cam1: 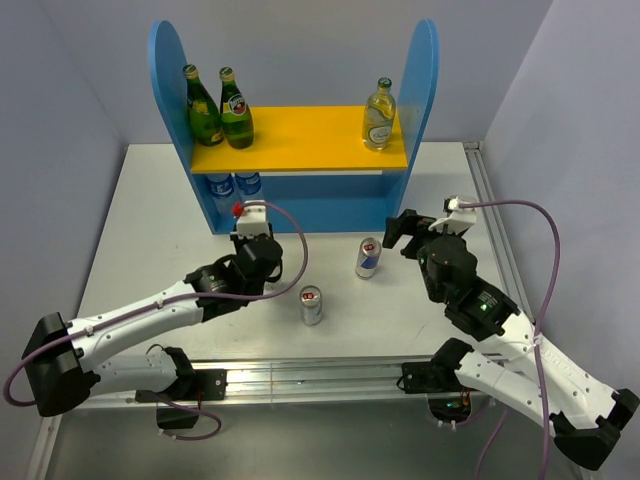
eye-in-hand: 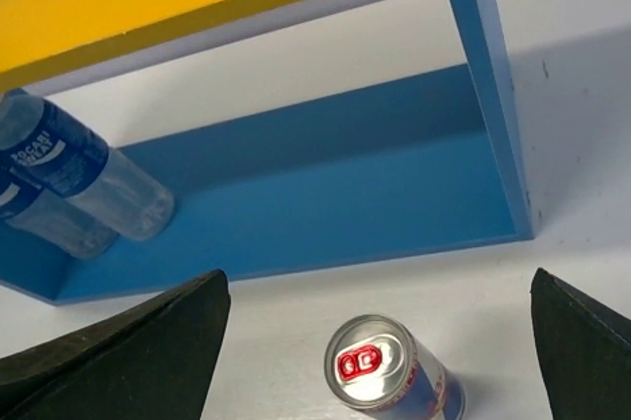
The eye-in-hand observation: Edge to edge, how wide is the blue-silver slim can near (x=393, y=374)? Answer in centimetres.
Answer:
Roughly 4.8 cm.
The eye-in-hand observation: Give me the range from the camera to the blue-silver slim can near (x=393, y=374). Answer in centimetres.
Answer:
It's 27.6 cm away.
